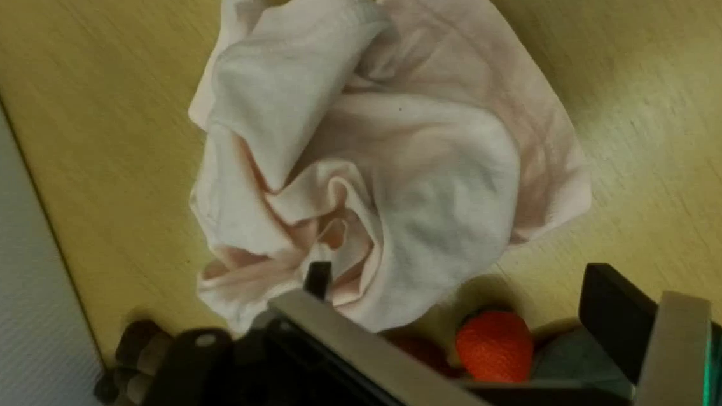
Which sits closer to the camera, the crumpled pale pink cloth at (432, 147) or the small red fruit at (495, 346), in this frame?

the crumpled pale pink cloth

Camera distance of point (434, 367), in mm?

about 303 millimetres

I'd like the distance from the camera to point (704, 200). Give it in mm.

about 250 millimetres

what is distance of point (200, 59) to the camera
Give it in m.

about 0.268 metres

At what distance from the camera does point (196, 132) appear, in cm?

about 28.6 centimetres

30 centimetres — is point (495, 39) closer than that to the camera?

yes

